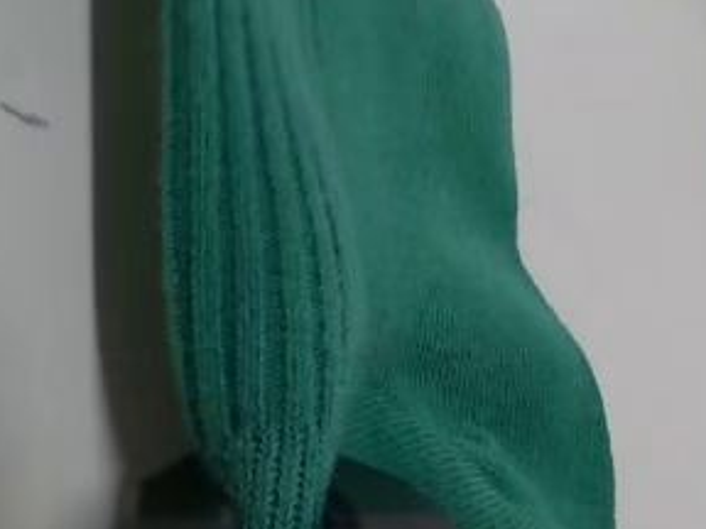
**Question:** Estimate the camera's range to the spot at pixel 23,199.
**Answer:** 9.0 centimeters.

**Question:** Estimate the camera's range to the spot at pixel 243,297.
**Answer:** 8.9 centimeters.

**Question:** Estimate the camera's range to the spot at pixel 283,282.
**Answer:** 8.9 centimeters.

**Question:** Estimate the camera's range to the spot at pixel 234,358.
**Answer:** 8.7 centimeters.

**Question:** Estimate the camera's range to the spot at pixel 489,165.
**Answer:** 14.9 centimeters.

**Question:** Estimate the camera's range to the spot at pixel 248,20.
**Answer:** 10.1 centimeters.

